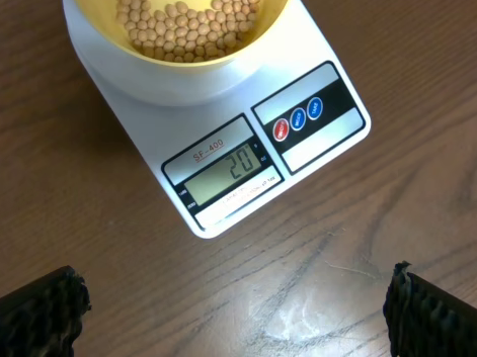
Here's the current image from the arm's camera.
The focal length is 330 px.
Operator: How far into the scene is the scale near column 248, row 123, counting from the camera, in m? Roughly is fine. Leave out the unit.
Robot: 0.23
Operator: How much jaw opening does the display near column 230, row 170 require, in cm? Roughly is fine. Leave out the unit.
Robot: 2
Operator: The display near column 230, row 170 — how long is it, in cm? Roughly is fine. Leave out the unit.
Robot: 5
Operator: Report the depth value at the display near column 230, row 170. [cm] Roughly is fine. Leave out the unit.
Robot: 23
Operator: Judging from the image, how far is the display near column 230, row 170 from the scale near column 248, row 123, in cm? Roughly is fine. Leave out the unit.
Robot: 3
